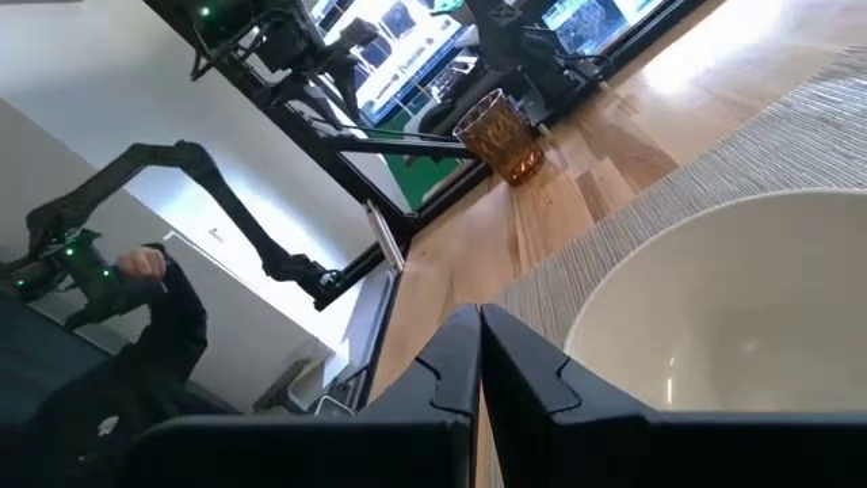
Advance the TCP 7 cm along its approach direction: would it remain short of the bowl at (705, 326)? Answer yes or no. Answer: yes
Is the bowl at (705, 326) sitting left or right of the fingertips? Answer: right
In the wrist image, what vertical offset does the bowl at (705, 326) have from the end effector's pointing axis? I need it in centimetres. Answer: 6.3 down
